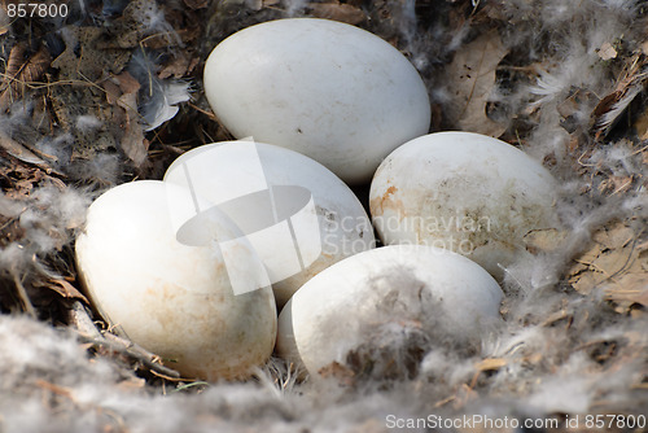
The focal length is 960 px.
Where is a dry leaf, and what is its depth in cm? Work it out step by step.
Pixel: (476, 83)
Opposite edges: (472, 131), (480, 36)
Apparent size = √((480 - 472)² + (131 - 36)²) = 95 px
Actual size ≈ 3.9 cm
Distance = focal length × actual size / apparent size = 960 × 3.9 / 95 = 39.4 cm
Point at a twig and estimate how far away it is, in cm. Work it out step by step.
Pixel: (114, 341)
Opposite edges: (70, 314), (179, 376)
Apparent size = √((179 - 70)² + (376 - 314)²) = 125 px
Actual size ≈ 3.8 cm
Distance = focal length × actual size / apparent size = 960 × 3.8 / 125 = 29.2 cm
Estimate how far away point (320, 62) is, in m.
0.356
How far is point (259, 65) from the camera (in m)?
0.354
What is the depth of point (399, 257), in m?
0.317
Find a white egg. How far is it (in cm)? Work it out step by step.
Pixel: (319, 91)
Opposite edges: (205, 65), (428, 119)
Apparent size = √((428 - 205)² + (119 - 65)²) = 229 px
Actual size ≈ 8.6 cm
Distance = focal length × actual size / apparent size = 960 × 8.6 / 229 = 36.1 cm
